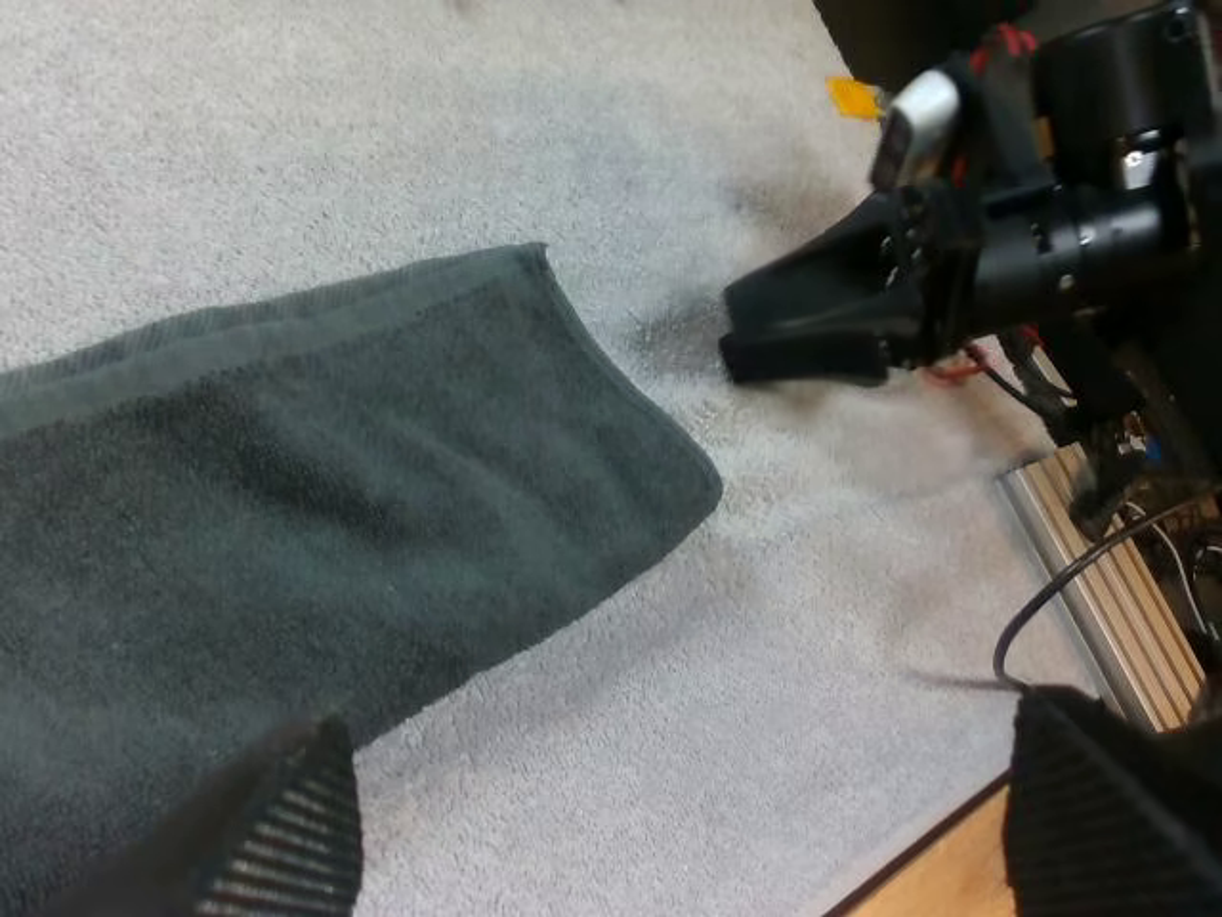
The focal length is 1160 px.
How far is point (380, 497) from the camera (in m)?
0.402
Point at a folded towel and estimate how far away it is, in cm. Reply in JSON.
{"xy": [327, 518], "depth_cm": 38.6}
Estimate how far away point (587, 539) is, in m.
0.449
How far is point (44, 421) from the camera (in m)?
0.345
